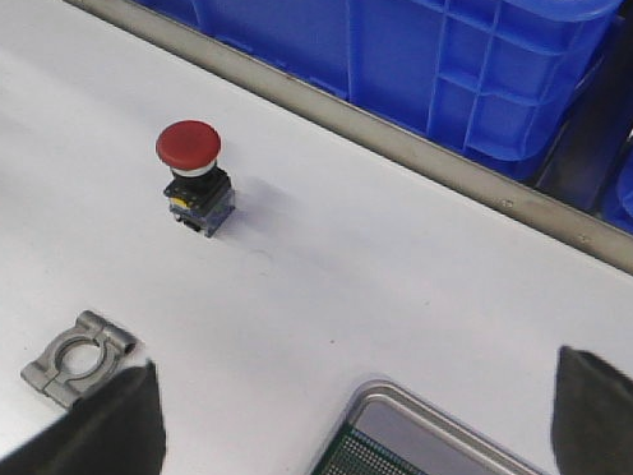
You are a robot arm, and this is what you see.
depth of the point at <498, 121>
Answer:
~40.2 centimetres
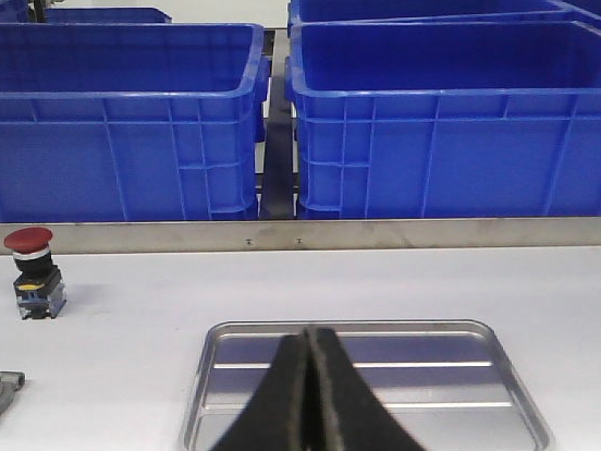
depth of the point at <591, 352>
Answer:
~43.6 centimetres
